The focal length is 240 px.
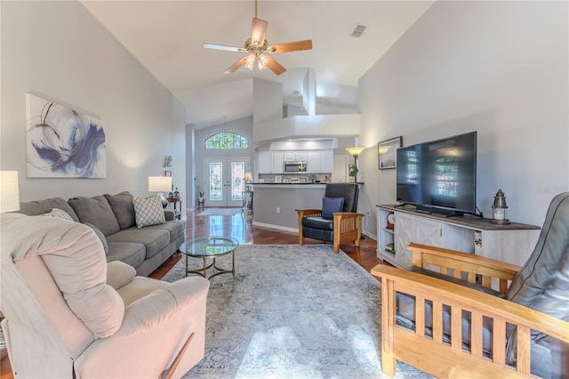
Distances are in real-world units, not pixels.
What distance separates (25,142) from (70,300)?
228 cm

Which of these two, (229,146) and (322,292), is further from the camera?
(229,146)

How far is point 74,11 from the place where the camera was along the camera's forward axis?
2.76 meters

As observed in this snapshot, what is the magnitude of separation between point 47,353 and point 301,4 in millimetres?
3943

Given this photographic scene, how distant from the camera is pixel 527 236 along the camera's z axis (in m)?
1.90

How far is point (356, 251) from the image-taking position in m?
3.76

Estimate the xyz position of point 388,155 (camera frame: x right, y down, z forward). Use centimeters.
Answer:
(173, -57, 404)

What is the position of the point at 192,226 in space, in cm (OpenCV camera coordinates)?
(-222, 89, 591)

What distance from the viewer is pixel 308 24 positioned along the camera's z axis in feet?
11.7

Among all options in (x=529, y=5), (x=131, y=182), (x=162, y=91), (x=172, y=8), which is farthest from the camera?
(x=162, y=91)

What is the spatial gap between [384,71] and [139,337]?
184 inches

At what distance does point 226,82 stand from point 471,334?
20.2ft

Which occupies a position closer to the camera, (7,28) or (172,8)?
(7,28)

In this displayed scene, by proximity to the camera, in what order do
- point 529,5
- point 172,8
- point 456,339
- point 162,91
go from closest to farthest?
point 456,339, point 529,5, point 172,8, point 162,91

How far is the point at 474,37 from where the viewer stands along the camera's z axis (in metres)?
2.43

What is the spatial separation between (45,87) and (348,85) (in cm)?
528

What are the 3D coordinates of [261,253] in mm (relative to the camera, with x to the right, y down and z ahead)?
(-336, 942, 3619)

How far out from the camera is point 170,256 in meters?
3.28

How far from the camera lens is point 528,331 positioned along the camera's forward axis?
3.14 ft

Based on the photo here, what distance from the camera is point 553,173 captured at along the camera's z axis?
1784 millimetres

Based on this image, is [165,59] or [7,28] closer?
[7,28]

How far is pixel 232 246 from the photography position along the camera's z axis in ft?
8.53

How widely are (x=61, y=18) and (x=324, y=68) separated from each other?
159 inches
